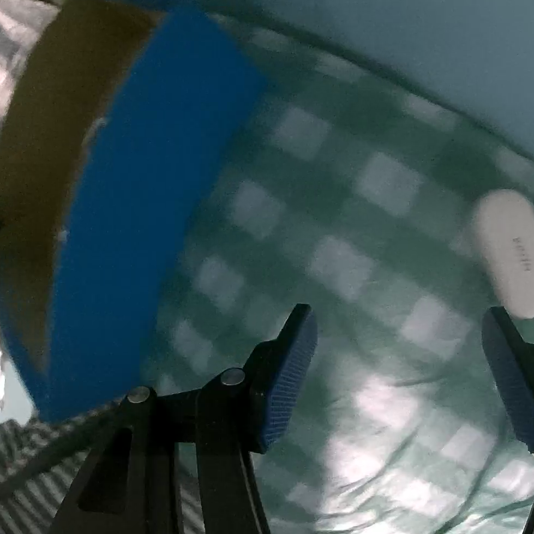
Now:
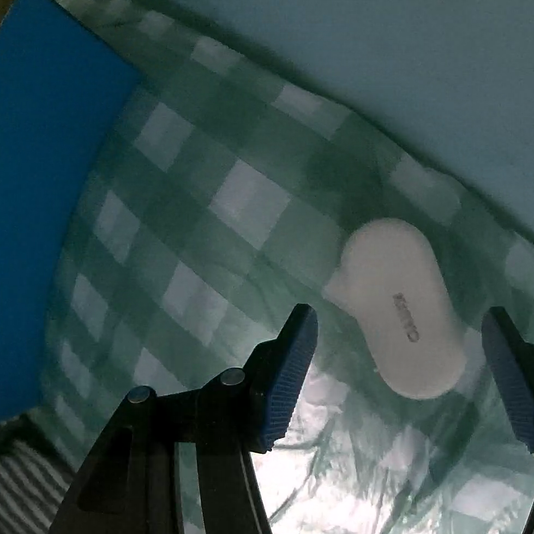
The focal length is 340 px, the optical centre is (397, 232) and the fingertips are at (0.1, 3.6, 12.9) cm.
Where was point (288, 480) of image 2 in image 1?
[414, 415]
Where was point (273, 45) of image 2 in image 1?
[398, 62]
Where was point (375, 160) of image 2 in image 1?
[485, 151]
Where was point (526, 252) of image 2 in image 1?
out of view
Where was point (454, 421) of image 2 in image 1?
out of view
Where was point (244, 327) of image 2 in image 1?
[388, 281]
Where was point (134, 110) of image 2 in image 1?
[265, 113]
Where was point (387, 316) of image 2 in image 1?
[508, 253]
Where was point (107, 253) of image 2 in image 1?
[244, 235]
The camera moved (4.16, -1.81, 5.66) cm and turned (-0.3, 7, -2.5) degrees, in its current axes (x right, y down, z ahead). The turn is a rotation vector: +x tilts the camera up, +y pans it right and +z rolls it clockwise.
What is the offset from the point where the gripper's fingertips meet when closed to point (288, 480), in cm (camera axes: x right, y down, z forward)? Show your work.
Same point in image 1: (414, 415)
Lens distortion: too large to triangulate
Depth by eye ≈ 14.2 cm
Right of the camera ≈ -6.0 cm
Down from the camera ≈ 13.6 cm
Offset = (right, down, depth) - fingertips = (-6.0, 13.6, 14.2) - (0.1, 3.6, 12.9) = (-6.1, 10.0, 1.3) cm
Is that point where the fingertips would close? no
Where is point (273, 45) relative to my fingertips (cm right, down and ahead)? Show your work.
Same point in image 1: (398, 62)
Lens distortion: too large to triangulate
Depth by eye ≈ 13.9 cm
Right of the camera ≈ -6.1 cm
Down from the camera ≈ -9.2 cm
Offset = (right, down, depth) - fingertips = (-6.1, -9.2, 13.9) - (0.1, 3.6, 12.9) = (-6.2, -12.8, 1.0) cm
Is that point where the fingertips would close? no
